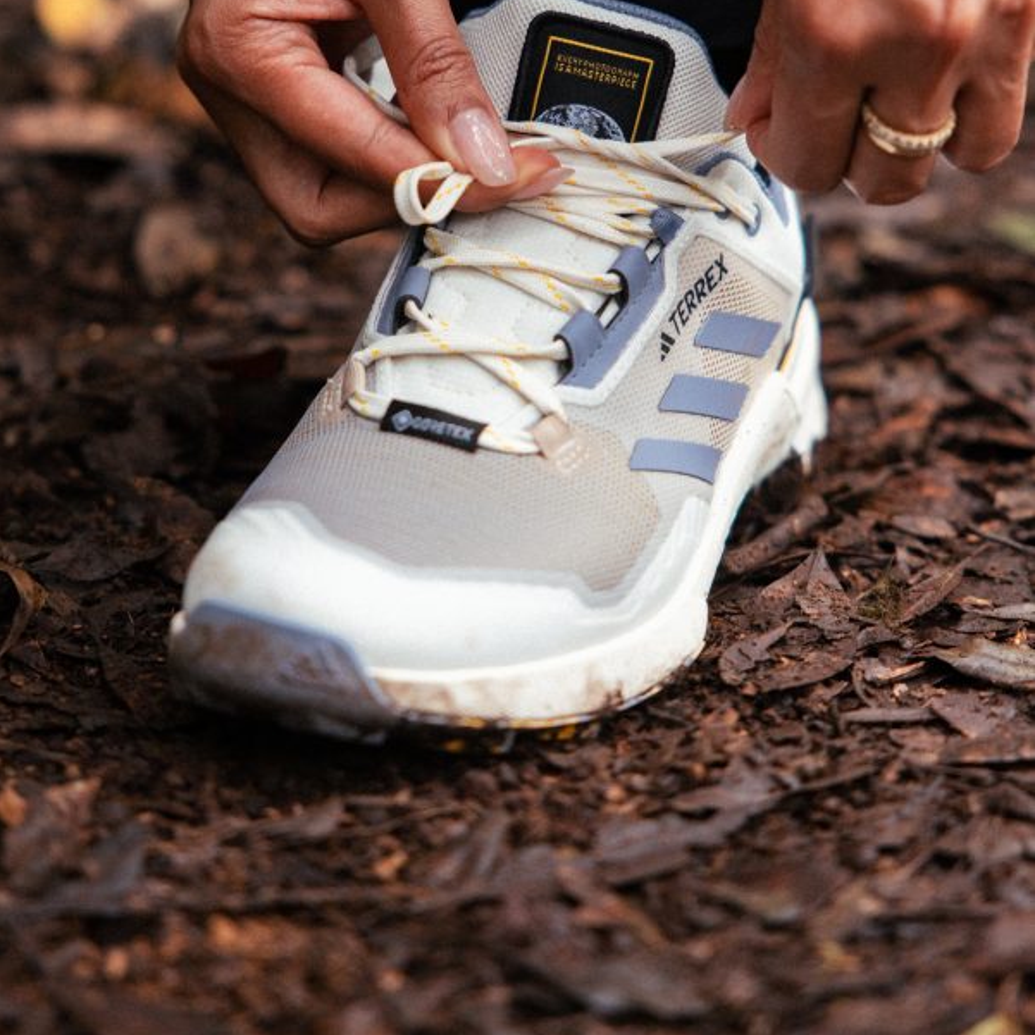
Q: So is the white sneaker further from the camera than 90cm, would you say? (yes/no)
A: no
Q: Estimate the true distance between the rubber outsole at x=508, y=693 and the white sneaker at x=531, y=414. (Unit: cm) Digits only.
A: 6.3
Q: How far does pixel x=340, y=693 lie from the point of view of this shot (cm)? Digits only.
A: 50.9
